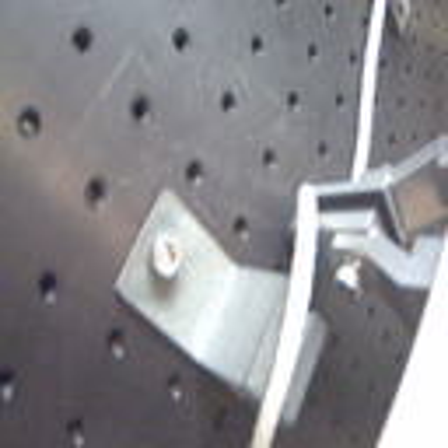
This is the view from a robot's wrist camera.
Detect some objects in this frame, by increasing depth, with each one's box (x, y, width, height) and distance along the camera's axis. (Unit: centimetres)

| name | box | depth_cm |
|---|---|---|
| silver screw | [150, 234, 32, 46] | 10.8 |
| white cable | [248, 186, 70, 262] | 11.4 |
| grey metal bracket | [116, 189, 210, 235] | 11.9 |
| white cable | [350, 0, 38, 182] | 17.8 |

